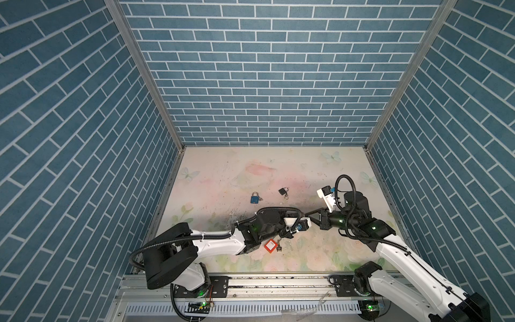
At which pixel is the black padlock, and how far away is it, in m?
(282, 191), 1.026 m
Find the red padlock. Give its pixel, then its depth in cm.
(271, 245), 83.9 cm
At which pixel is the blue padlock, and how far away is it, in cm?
(254, 198), 99.3 cm
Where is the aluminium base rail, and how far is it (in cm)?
(323, 297), 73.2 cm
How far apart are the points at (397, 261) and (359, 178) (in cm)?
63.4
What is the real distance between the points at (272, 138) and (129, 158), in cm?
74.8
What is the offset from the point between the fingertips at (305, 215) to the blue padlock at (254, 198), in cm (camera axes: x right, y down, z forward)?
-21.1, -2.1, 23.6
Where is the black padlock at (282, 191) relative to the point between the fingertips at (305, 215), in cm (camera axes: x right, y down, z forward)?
-6.7, -5.4, 26.9
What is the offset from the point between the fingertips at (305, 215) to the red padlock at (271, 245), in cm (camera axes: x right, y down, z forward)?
-13.1, 15.1, 8.1
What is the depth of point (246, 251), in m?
0.608
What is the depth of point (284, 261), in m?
0.818
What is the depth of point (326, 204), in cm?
69.4
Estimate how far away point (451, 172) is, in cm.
71.0
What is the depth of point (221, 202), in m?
0.989
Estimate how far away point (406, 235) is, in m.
0.942
